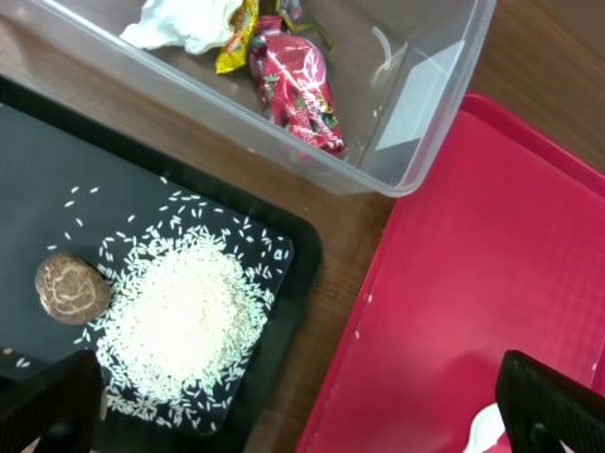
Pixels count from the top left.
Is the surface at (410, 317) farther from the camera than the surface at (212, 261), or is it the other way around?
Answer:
The surface at (410, 317).
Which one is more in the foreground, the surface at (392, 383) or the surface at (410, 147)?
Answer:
The surface at (410, 147).
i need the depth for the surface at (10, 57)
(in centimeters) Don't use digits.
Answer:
Twenty-eight centimetres.
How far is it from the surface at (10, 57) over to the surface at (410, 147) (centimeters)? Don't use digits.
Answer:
Twenty-eight centimetres.
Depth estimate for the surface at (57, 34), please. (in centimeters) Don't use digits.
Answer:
Twenty-seven centimetres.
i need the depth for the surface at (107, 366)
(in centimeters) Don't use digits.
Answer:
Twenty-eight centimetres.
